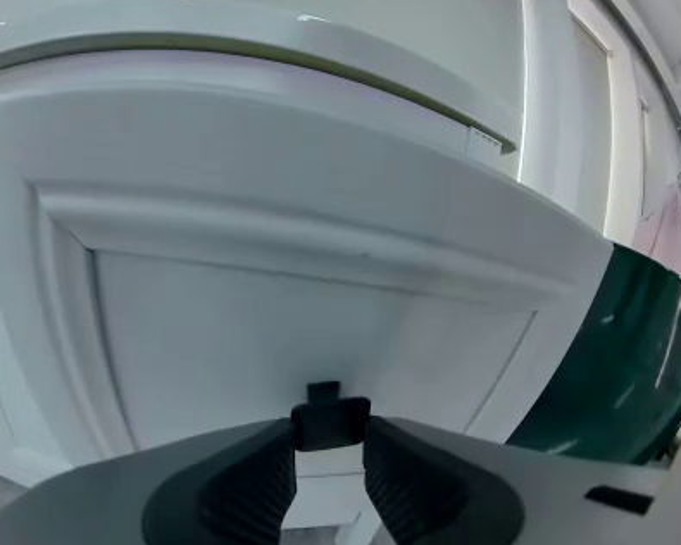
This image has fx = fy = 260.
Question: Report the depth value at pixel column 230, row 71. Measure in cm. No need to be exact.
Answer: Roughly 19 centimetres.

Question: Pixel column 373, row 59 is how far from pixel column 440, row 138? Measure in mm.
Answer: That's roughly 100 millimetres.

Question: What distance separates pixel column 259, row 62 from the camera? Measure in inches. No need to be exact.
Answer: Pixel column 259, row 62 sits about 8 inches away.

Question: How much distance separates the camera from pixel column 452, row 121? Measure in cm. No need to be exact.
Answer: Pixel column 452, row 121 sits about 25 centimetres away.

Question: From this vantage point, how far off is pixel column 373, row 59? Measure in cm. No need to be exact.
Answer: 21 centimetres, roughly.

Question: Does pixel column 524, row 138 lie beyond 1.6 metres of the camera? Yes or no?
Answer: no

